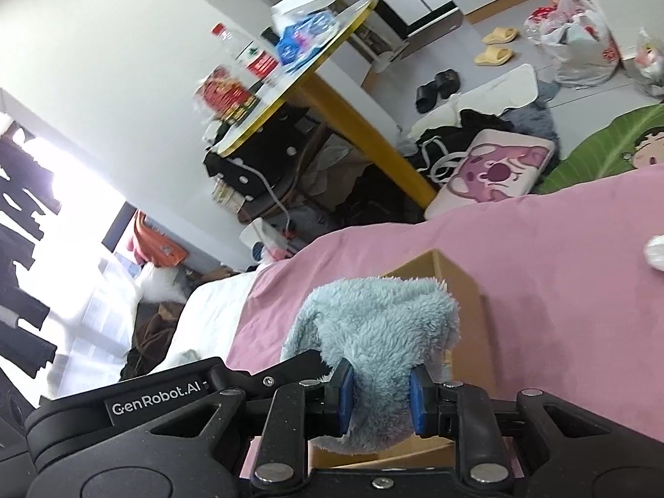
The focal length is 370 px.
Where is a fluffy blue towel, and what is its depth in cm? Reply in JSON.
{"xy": [390, 326], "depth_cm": 13.6}
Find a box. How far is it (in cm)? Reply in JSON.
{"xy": [469, 361], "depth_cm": 28.8}
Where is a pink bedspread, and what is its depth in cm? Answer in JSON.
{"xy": [659, 353], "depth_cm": 23.2}
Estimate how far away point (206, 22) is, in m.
1.064
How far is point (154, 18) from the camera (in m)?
0.975
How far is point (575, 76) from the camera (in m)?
1.006
